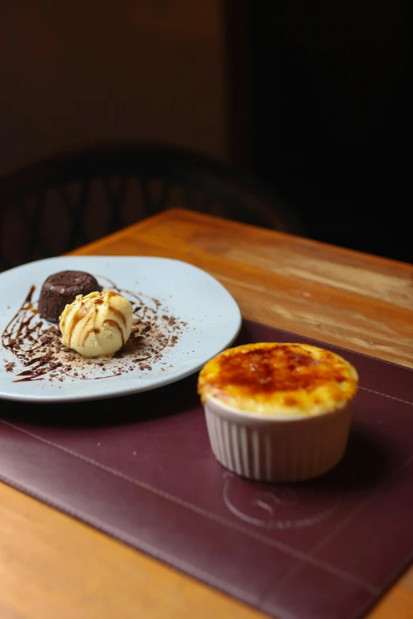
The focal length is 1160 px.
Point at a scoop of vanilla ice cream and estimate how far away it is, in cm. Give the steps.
Location: (96, 323)
Opposite edges: (62, 338), (132, 309)
Apparent span = sqrt((132 - 62)^2 + (338 - 309)^2) = 76 px
True span ≈ 5.4 cm
Depth = focal length * true span / apparent span = 1160 * 5.4 / 76 = 82.4 cm
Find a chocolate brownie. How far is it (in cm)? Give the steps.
Location: (64, 292)
Opposite edges: (39, 308), (92, 275)
Apparent span = sqrt((92 - 39)^2 + (308 - 275)^2) = 62 px
True span ≈ 4.8 cm
Depth = focal length * true span / apparent span = 1160 * 4.8 / 62 = 89.8 cm
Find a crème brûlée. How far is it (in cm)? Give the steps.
Location: (278, 409)
Opposite edges: (202, 402), (350, 415)
Apparent span = sqrt((350 - 202)^2 + (415 - 402)^2) = 149 px
True span ≈ 8.8 cm
Depth = focal length * true span / apparent span = 1160 * 8.8 / 149 = 68.5 cm
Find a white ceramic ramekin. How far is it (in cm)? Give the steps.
Location: (276, 442)
Opposite edges: (210, 437), (346, 445)
Apparent span = sqrt((346 - 210)^2 + (445 - 437)^2) = 136 px
True span ≈ 8.1 cm
Depth = focal length * true span / apparent span = 1160 * 8.1 / 136 = 69.1 cm
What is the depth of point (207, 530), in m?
0.666
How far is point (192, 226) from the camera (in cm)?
111.7
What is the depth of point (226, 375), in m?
0.710
